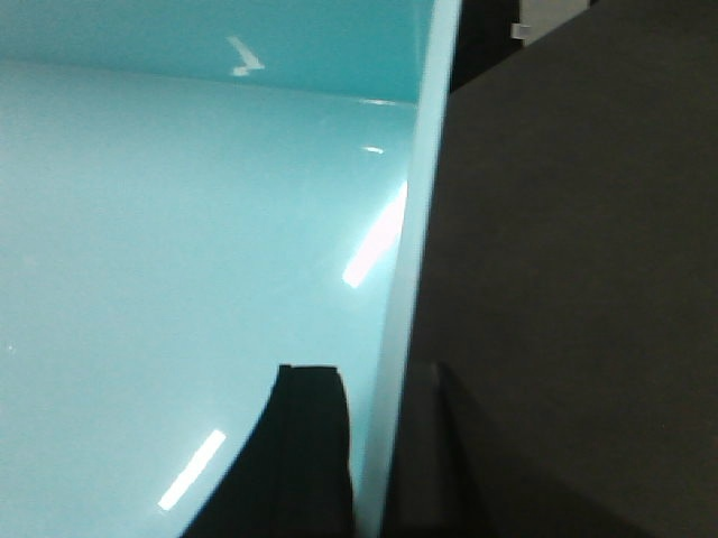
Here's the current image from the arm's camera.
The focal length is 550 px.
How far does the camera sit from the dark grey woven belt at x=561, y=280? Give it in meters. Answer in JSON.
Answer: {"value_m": 0.514}
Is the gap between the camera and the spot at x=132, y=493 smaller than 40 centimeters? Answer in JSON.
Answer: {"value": true}
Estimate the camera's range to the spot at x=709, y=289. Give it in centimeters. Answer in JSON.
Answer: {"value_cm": 47.6}
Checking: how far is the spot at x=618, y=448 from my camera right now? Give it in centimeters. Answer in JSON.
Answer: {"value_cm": 40.6}
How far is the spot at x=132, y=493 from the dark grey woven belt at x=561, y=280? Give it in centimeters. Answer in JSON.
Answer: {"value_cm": 42.7}
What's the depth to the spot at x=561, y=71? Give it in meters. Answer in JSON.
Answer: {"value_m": 0.755}
